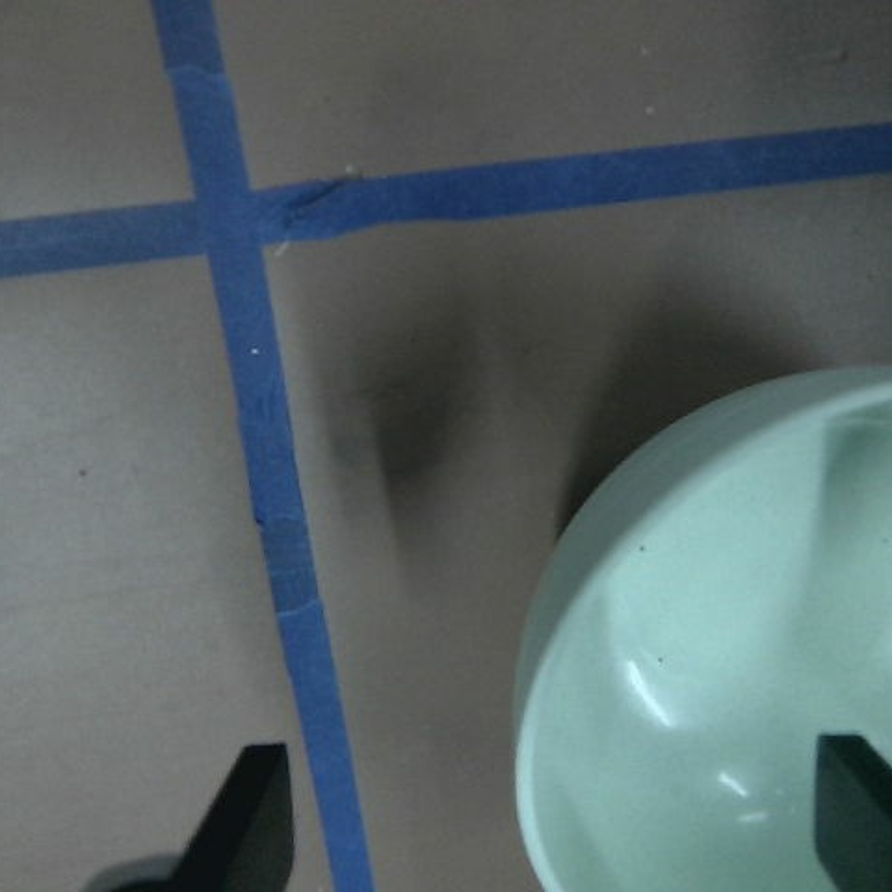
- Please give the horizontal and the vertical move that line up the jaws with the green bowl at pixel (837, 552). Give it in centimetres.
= 7.1 to the right, 2.8 up
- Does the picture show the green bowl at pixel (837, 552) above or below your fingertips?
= above
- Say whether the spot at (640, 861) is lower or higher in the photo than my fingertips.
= lower
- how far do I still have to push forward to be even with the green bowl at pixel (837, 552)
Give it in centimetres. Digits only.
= 4.7
